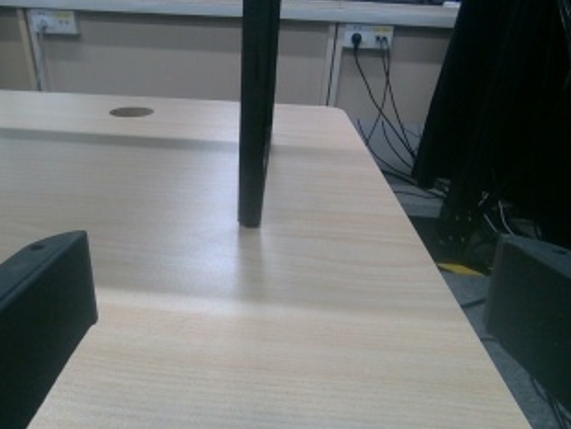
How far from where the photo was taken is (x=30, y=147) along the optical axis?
321mm

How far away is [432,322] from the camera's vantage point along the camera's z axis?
0.18m

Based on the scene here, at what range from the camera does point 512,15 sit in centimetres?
110.0

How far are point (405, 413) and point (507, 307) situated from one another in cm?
6.3

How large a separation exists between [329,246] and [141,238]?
0.335 ft

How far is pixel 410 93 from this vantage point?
1590mm

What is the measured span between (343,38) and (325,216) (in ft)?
4.61

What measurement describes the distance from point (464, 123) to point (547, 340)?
1.32 m

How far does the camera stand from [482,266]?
50.82 inches

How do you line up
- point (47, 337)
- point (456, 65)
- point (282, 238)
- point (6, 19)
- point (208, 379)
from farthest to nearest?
point (6, 19) → point (456, 65) → point (282, 238) → point (208, 379) → point (47, 337)

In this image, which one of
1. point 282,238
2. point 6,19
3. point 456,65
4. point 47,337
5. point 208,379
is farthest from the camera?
point 6,19

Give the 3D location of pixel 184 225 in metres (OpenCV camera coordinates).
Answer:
(-0.059, 0.006, 0.230)

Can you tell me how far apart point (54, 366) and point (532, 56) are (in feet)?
4.44

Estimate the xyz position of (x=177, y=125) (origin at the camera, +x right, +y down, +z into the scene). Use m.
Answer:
(-0.112, -0.091, 0.406)

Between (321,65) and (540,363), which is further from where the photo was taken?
(321,65)

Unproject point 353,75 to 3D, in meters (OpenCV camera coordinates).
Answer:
(0.253, -0.528, 1.562)

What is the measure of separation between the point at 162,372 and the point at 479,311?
44.76 inches

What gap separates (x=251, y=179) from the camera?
0.21m

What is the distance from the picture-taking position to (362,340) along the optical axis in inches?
6.37

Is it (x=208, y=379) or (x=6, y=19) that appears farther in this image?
(x=6, y=19)

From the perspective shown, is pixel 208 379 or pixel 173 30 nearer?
pixel 208 379

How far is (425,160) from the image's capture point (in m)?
1.36

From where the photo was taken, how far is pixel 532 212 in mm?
1284
